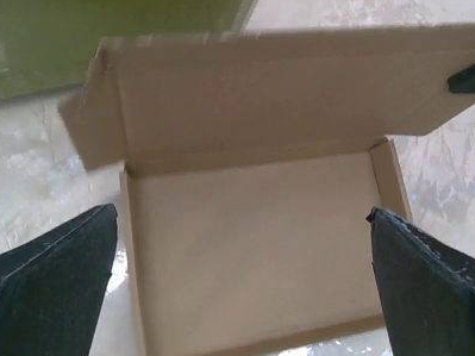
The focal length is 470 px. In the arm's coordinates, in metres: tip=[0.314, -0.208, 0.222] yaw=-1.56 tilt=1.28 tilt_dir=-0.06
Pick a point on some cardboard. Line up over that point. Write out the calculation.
Cardboard: pixel (255, 150)
Where the gripper would land: (192, 291)
Offset right in the picture: about 0.037 m
Offset up in the picture: about 0.094 m
Picture right, in the arm's axes = (cos(yaw), sin(yaw)) = (cos(-1.56), sin(-1.56)) = (0.011, -1.000)
Picture up, in the arm's axes = (-sin(yaw), cos(yaw)) = (1.000, 0.011)
Move = offset right * picture right + offset up * picture up = 0.037 * (0.011, -1.000) + 0.094 * (1.000, 0.011) = (0.094, -0.036) m
New position = tip + move = (0.314, -0.208) + (0.094, -0.036) = (0.408, -0.244) m
Distance to move = sqrt(0.094^2 + (-0.036)^2) = 0.101 m
Lined up before moving (within 0.02 m)? 0.101 >= 0.02, so no
